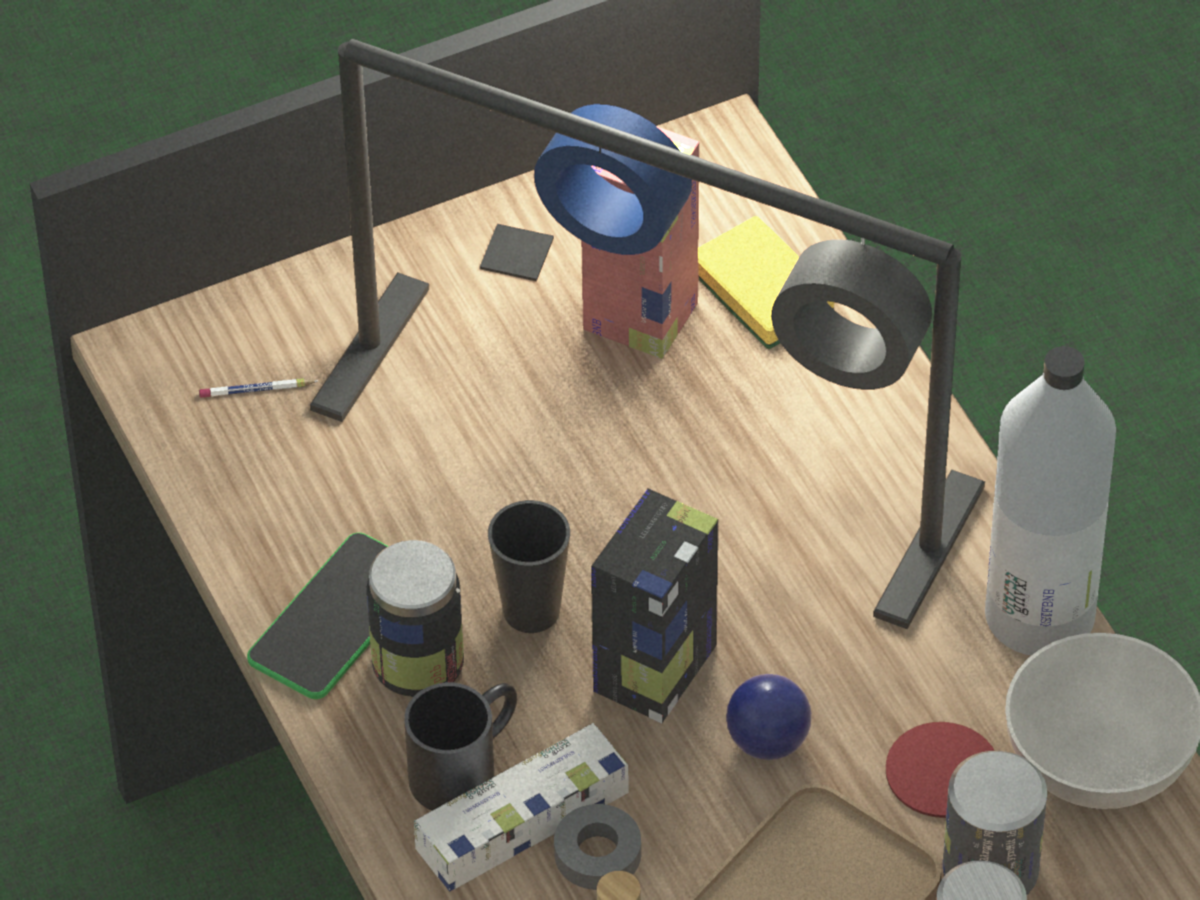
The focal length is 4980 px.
How far from the camera would you say the spot at column 1111, row 573 is (feet)? Leave out the unit.
15.9

Tell me how far into the scene the jar located at column 414, row 617 sits, measured from the camera. (in feet) Leave out the unit.
12.6

Camera-to-ball located at column 768, row 716 range (feet)? Leave out the unit.
12.6

what depth is the sponge located at column 748, row 274 at
(in feet) Leave out the unit.
13.7

So how far away from us is the spot at column 1027, row 418 in this picture (feet)? Leave out the unit.
12.4

How much distance separates the camera from the spot at column 374, row 373 (feet)? Leave out the unit.
13.6

Work out how far the ball located at column 768, row 716 is from the jar located at column 414, row 617. (in feet) Leave out the unit.
0.9

distance from camera to the box located at column 519, row 806 (feet)? Leave out the unit.
12.5

